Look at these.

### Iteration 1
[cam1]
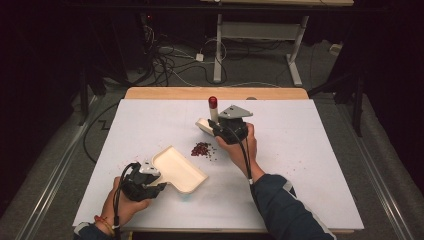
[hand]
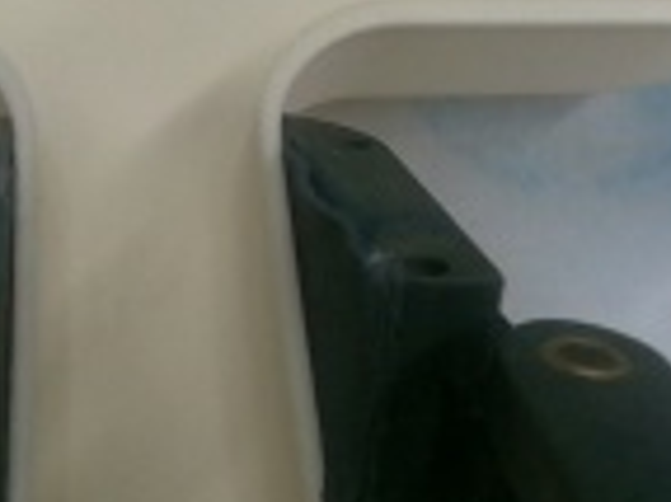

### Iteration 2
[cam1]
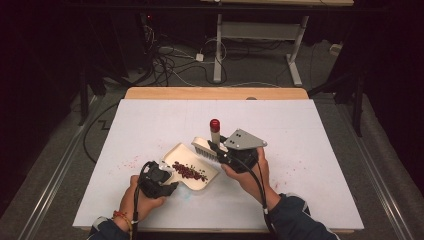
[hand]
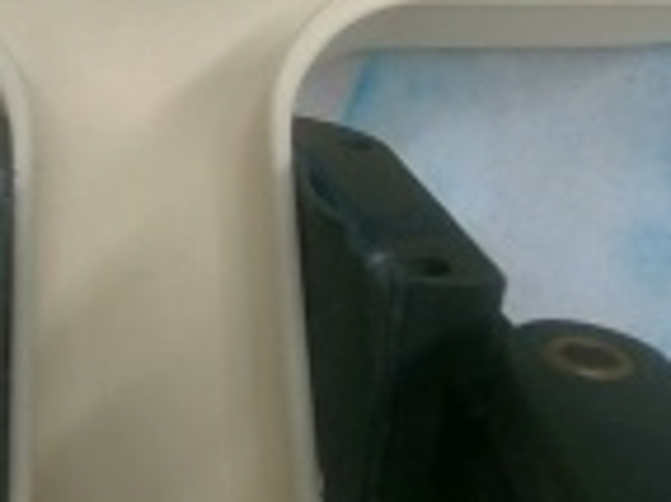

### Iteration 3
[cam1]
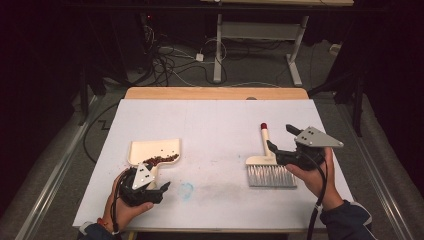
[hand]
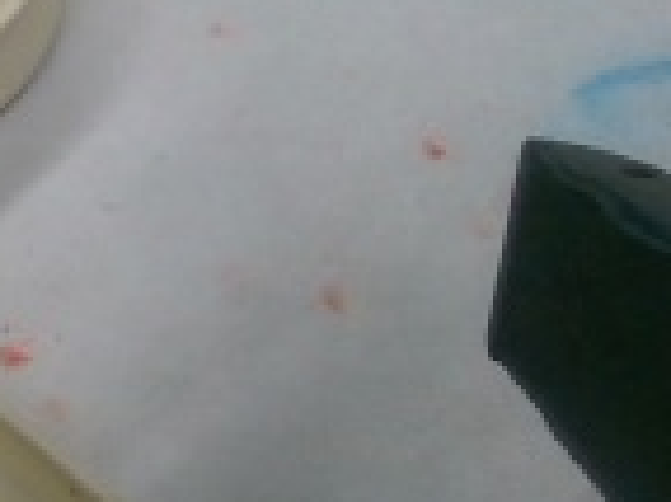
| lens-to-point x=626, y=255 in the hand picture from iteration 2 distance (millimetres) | 122 |
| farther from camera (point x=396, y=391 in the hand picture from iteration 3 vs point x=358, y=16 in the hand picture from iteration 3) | point x=358, y=16 in the hand picture from iteration 3 |
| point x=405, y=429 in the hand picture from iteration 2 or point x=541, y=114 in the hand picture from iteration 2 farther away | point x=541, y=114 in the hand picture from iteration 2 |
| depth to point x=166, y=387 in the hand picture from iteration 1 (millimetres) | 101 |
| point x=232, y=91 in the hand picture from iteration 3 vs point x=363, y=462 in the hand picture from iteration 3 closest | point x=363, y=462 in the hand picture from iteration 3 |
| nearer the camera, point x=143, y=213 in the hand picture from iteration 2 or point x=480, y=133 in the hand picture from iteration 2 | point x=143, y=213 in the hand picture from iteration 2 |
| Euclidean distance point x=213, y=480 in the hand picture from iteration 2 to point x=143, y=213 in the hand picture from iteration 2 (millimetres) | 27 |
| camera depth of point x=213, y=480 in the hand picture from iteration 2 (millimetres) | 95 |
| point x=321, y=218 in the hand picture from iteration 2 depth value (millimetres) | 84 |
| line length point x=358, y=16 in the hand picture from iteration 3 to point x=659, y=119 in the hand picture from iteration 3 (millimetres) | 47 |
